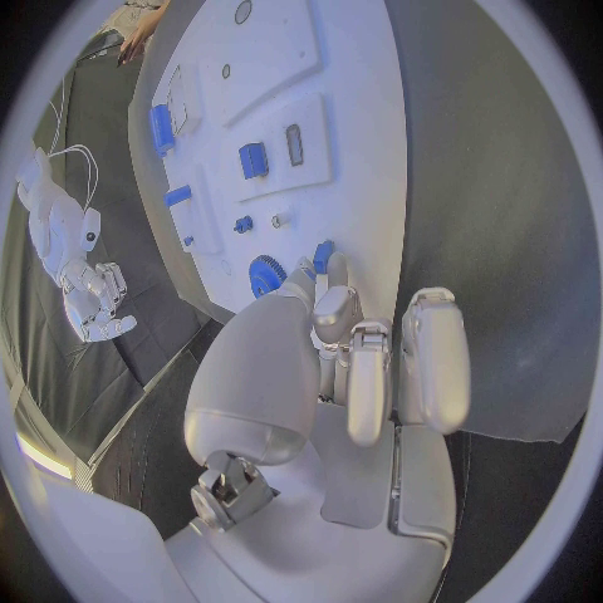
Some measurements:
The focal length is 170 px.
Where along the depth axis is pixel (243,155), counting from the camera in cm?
Looks like 11.1 cm.
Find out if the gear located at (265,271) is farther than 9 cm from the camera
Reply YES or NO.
YES.
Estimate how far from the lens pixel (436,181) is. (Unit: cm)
Its depth is about 8.1 cm.
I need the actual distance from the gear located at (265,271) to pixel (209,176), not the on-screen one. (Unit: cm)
Estimated: 12.8 cm.
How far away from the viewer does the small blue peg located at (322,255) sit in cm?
Roughly 12.6 cm from the viewpoint.
